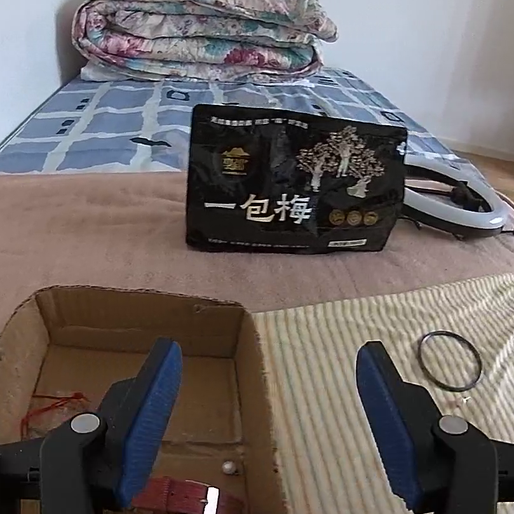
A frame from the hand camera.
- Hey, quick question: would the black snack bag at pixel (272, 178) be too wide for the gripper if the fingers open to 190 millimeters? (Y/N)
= N
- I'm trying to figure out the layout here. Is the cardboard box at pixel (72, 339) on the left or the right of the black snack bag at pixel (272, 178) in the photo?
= left
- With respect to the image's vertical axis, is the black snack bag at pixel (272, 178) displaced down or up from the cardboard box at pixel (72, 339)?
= up
